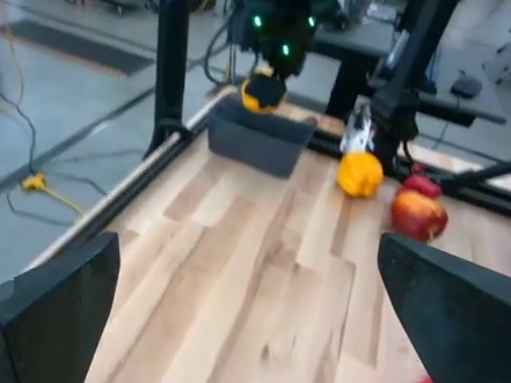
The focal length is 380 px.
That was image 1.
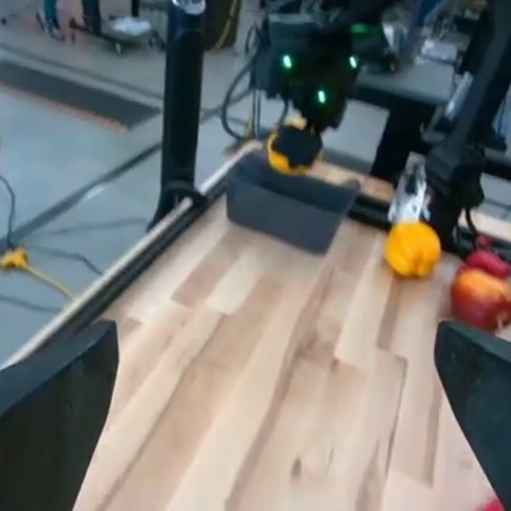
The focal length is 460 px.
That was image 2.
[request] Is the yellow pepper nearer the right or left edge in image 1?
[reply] right
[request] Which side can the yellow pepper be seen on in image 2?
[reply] right
